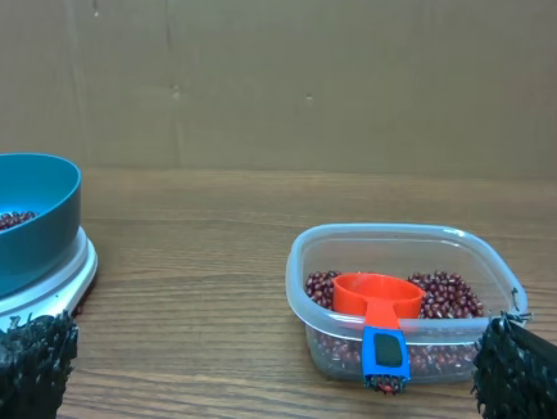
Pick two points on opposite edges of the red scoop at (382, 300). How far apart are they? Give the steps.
Physical size ≈ 5.9 cm
Edge pixels: (334, 291), (420, 308)
Size in pixels = sqrt((420 - 334)^2 + (308 - 291)^2) = 88 px
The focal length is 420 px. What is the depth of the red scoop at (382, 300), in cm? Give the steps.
Depth = focal length * physical size / size in pixels = 420 * 5.9 / 88 = 28.2 cm
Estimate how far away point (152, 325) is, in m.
0.35
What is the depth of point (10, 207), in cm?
41.1
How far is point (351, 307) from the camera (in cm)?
28.3
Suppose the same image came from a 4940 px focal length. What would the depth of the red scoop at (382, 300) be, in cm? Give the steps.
Depth = focal length * physical size / size in pixels = 4940 * 5.9 / 88 = 331.2 cm
